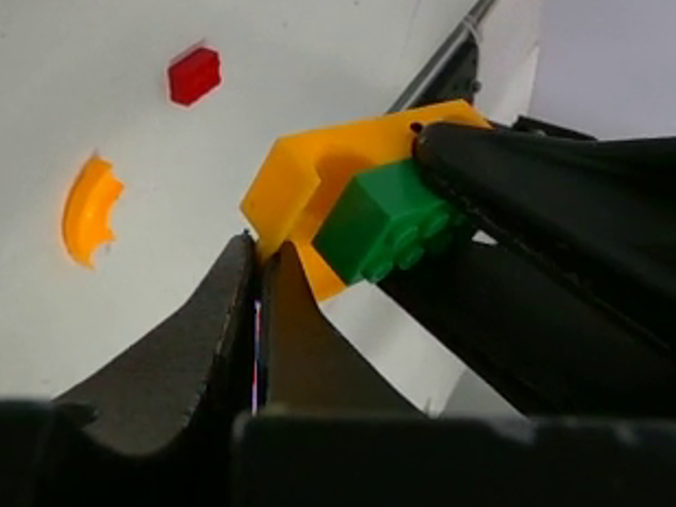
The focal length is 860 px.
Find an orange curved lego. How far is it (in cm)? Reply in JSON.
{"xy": [93, 192], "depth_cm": 32.6}
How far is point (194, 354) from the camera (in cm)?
9.2
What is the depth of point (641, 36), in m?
0.828
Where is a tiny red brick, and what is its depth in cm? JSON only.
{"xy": [196, 75], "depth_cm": 36.1}
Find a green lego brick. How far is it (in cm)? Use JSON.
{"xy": [387, 222], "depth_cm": 12.4}
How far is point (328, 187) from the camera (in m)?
0.129
